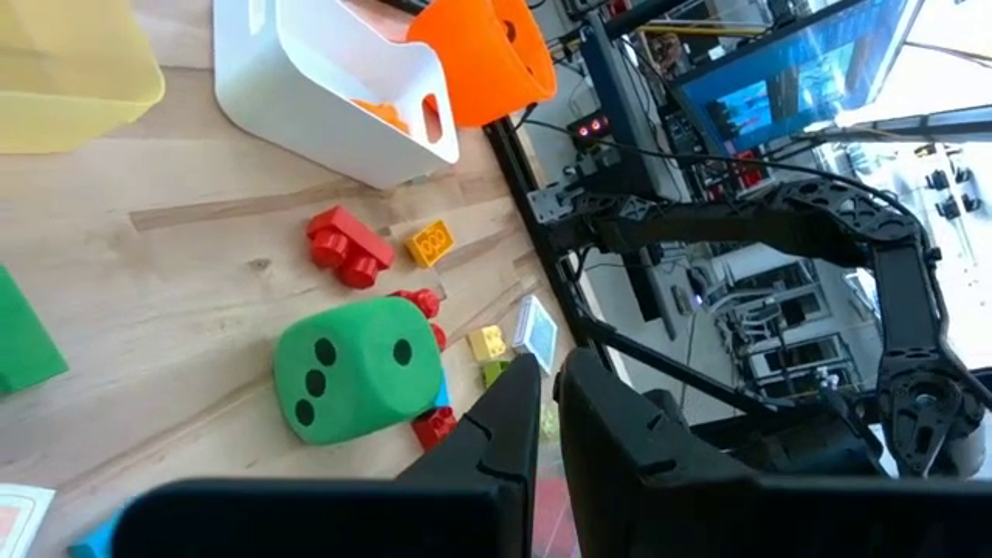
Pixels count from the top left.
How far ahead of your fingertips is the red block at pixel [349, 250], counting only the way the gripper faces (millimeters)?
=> Estimated 278 millimeters.
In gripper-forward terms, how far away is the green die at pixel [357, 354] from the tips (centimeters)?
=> Around 16.1 centimeters to go.
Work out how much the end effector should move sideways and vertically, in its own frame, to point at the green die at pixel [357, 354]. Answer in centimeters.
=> In the gripper's frame, pointing the fingers straight at the green die at pixel [357, 354] calls for a shift of 9.3 centimeters left and 8.1 centimeters down.
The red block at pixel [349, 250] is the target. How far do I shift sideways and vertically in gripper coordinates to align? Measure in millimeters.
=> To center the red block at pixel [349, 250] on the tool axis, the gripper moves 128 millimeters left and 53 millimeters down.
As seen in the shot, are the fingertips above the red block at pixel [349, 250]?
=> No.
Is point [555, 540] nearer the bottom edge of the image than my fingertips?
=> Yes.
